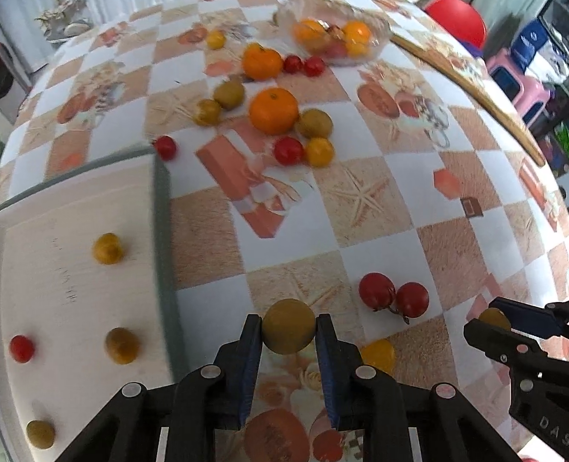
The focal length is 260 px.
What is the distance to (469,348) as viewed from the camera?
151 mm

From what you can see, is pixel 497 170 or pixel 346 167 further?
pixel 497 170

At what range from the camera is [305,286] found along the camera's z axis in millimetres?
162

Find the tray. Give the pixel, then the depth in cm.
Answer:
(165, 236), 15.5 cm

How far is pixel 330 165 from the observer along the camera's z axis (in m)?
0.194

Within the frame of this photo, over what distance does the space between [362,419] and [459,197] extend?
0.682ft

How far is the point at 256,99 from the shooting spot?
180mm

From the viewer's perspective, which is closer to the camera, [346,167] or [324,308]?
[324,308]

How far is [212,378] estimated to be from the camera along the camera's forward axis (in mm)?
70

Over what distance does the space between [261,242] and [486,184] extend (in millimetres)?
228

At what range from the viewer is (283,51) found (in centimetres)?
24.7

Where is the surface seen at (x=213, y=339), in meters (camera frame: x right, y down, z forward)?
(-0.044, 0.065, 0.147)

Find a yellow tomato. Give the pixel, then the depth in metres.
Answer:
(378, 354), 0.136 metres

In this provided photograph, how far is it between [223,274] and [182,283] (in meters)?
0.028

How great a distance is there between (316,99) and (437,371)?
0.246 meters

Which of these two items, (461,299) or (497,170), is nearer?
(461,299)

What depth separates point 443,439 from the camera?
41mm

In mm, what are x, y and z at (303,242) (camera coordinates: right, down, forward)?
(13, 8, 172)

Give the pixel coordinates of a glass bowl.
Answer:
(338, 39)

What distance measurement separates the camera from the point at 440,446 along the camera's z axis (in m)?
0.041
